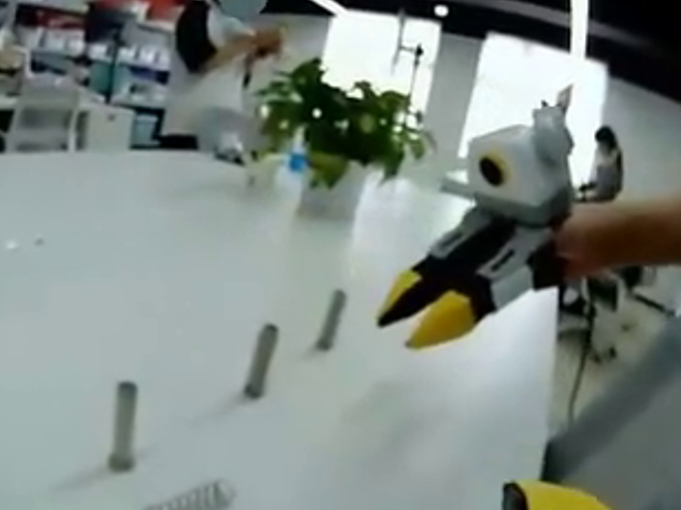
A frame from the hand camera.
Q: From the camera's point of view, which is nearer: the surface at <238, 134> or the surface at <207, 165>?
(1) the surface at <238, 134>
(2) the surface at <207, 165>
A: 2
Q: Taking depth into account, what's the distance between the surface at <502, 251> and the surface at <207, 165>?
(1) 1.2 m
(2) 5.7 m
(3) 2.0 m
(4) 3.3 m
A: 1
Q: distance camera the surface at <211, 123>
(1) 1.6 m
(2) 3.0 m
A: 1
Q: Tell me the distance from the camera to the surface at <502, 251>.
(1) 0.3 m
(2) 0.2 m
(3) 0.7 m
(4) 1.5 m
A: 1
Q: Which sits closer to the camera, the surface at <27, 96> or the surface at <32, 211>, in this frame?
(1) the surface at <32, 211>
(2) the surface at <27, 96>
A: 1
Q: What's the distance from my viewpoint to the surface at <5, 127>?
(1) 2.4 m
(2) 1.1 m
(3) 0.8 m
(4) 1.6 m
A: 1
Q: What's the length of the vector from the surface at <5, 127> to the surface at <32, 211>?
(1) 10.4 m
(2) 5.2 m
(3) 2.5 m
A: 3
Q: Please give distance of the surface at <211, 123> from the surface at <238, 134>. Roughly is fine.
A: 0.1 m
